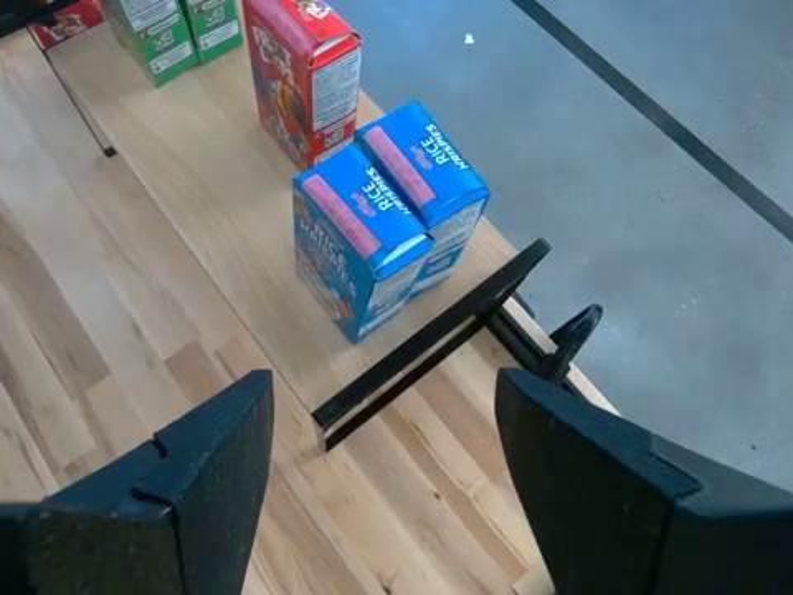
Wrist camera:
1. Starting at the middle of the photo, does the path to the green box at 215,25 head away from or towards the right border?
away from
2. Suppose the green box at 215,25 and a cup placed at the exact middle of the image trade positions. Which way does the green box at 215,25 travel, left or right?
right
